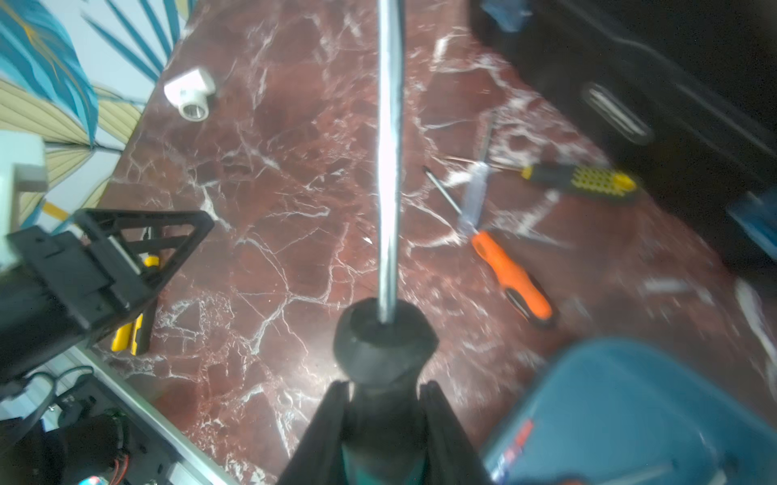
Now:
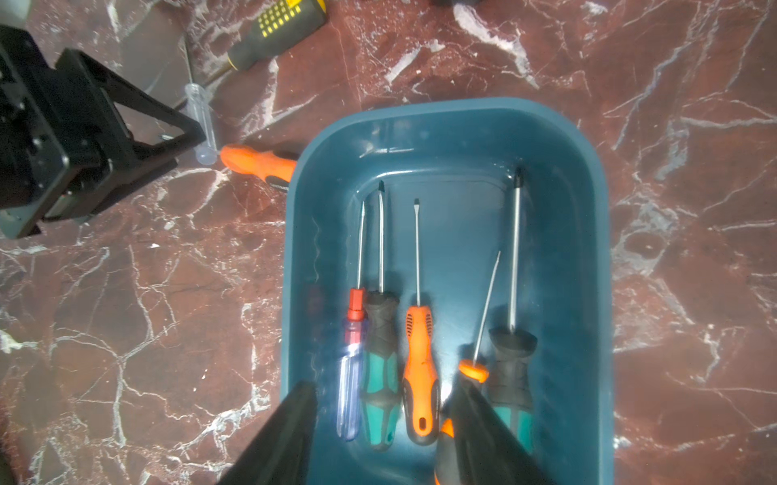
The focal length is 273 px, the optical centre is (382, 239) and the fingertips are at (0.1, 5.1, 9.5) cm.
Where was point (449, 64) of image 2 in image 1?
[709, 320]
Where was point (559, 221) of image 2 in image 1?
out of view
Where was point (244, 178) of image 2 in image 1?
[473, 255]
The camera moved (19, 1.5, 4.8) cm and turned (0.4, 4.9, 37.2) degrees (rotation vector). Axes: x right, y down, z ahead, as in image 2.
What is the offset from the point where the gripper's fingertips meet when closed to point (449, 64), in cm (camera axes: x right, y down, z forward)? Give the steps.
In image 1: (709, 320)
Lens distortion: small
Corrected for the turn = (709, 320) rotated by (-0.4, -4.9, -37.2) degrees = (643, 127)
Disparity in x = 643 - 449 = 194 px
Pixels from centre = 643 - 382 = 261 px
Depth = (focal length * move right - pixels from centre * move ahead) / disparity = (273 * 19 - 261 * 4.8) / 194 = (5187 - 1252.8) / 194 = 3934.2 / 194 = 20.3 cm
Right of the camera: about 5.0 cm
Down from the camera: about -12.2 cm
From the fingertips = (right, down, depth) - fingertips = (5.0, -12.2, 20.3) - (0.1, 5.1, 9.5) = (4.9, -17.3, 10.8) cm
Between the fingers? no
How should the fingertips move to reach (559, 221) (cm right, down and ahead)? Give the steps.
In image 1: out of view, so can't triangulate
Depth by eye: about 16.3 cm
Right of the camera = (x - centre x) * depth / focal length = (559 - 382) * 16.3 / 273 = 10.6 cm
Down from the camera = (y - centre y) * depth / focal length = (221 - 239) * 16.3 / 273 = -1.1 cm
From the fingertips = (right, down, depth) - fingertips = (10.6, -1.1, 16.3) - (0.1, 5.1, 9.5) = (10.5, -6.2, 6.8) cm
Between the fingers? no
